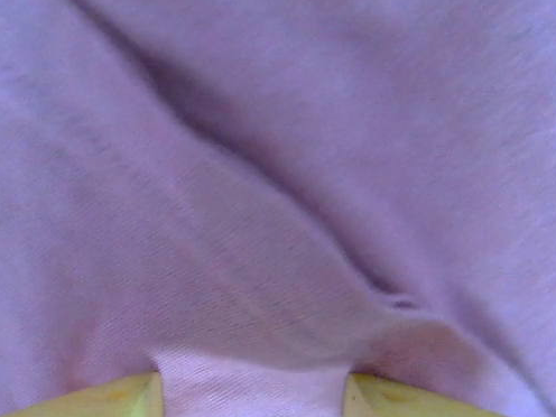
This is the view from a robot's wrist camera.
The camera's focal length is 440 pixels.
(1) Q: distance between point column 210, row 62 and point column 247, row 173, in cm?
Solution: Best guess: 2.0 cm.
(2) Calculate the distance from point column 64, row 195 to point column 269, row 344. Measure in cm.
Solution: It comes to 5.0 cm.
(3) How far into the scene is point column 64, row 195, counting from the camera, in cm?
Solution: Its depth is about 8.1 cm.
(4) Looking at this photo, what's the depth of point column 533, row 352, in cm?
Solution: 9.5 cm, roughly.
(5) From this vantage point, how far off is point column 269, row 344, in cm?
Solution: The camera is 8.9 cm from point column 269, row 344.
